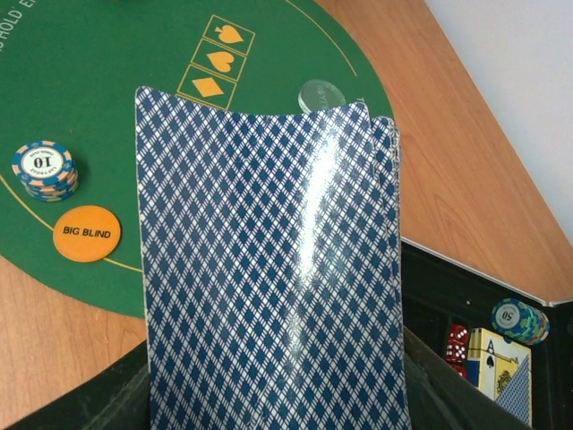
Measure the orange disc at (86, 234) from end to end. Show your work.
Physical span ≈ 4.9 cm
Opposite edges: (86, 205), (86, 262)
Span in the image = 262 - 205 = 57 px
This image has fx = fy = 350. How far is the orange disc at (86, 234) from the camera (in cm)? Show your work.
Depth = focal length × physical span / span in the image = 350 × 4.9 / 57 = 30.1 cm
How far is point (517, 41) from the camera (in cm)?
50.6
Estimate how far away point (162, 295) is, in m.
0.068
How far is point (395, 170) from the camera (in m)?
0.082
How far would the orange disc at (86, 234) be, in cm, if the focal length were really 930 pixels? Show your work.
Depth = focal length × physical span / span in the image = 930 × 4.9 / 57 = 79.9 cm
